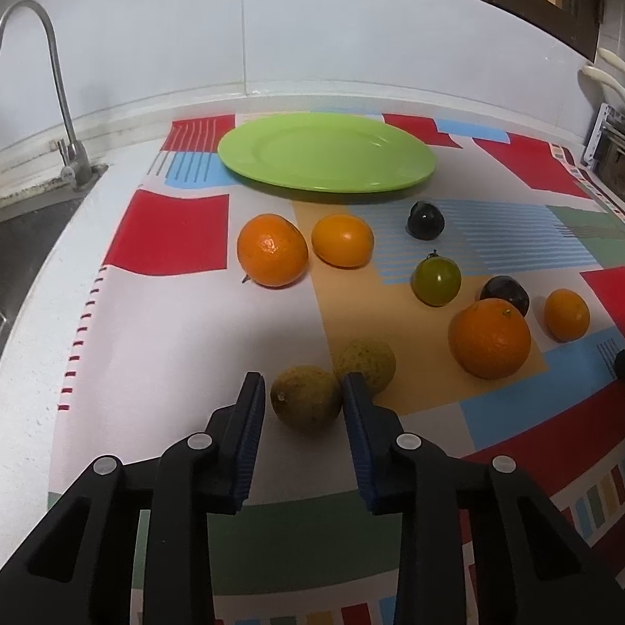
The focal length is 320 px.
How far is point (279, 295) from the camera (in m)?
0.176
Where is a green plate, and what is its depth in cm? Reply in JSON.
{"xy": [305, 151], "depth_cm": 30.3}
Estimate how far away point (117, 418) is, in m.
0.121
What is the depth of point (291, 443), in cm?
12.2
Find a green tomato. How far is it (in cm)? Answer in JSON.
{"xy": [436, 279], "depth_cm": 16.1}
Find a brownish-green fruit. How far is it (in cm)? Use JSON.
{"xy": [305, 394], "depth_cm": 11.3}
